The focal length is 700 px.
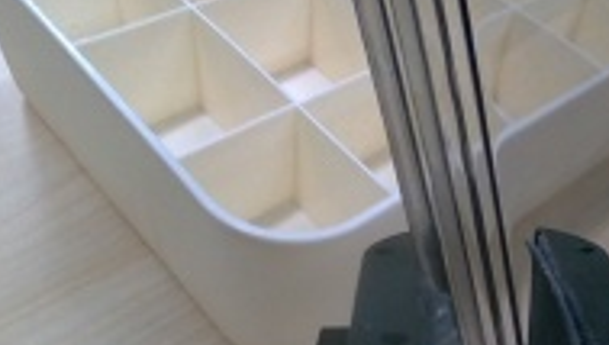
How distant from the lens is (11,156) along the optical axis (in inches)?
11.21

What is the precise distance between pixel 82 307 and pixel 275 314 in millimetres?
78

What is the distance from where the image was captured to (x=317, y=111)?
9.77 inches

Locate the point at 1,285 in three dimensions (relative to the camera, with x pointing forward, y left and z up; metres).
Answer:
(0.245, 0.099, -0.038)

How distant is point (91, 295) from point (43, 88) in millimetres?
75

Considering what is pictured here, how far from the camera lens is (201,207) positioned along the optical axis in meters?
0.175

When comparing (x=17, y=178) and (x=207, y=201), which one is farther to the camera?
(x=17, y=178)

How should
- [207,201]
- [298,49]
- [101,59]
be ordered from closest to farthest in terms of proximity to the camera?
[207,201]
[101,59]
[298,49]

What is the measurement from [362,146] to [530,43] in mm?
86

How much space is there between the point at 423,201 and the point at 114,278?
0.190 m

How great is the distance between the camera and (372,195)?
0.734ft

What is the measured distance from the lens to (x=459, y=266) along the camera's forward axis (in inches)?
3.20

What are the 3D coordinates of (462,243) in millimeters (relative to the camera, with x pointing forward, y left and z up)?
(80, -19, -8)

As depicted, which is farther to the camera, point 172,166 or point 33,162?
point 33,162

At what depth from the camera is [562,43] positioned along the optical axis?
0.926 ft

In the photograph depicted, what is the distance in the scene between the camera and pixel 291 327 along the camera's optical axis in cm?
20.5

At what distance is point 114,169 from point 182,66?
0.211 ft

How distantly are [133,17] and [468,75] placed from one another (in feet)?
0.874

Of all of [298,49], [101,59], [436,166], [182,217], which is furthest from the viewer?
[298,49]

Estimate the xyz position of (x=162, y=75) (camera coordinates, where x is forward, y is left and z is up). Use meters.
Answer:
(0.283, 0.052, 0.036)

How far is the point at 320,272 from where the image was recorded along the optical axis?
0.591 feet

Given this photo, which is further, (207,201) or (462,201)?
(207,201)

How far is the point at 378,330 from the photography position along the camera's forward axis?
0.079 m
